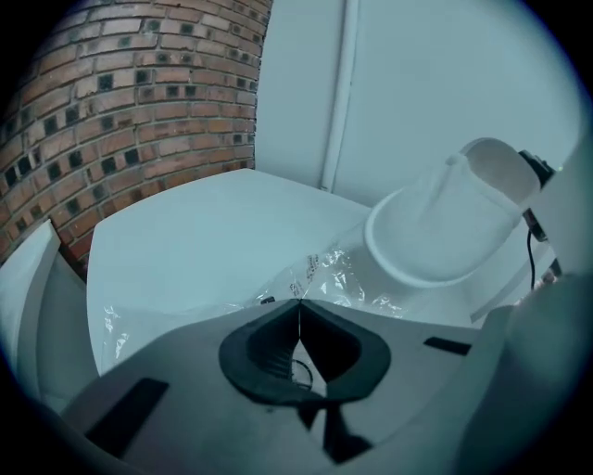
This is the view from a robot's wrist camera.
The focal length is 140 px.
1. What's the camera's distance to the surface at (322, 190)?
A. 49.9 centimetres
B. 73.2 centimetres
A
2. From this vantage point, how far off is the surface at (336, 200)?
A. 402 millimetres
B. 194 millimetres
A
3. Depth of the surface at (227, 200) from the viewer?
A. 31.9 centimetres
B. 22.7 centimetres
A
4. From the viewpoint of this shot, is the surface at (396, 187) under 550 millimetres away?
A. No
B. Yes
B
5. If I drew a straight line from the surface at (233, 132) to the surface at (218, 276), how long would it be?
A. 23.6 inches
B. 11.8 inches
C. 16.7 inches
A
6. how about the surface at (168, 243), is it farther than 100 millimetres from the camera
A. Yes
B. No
A
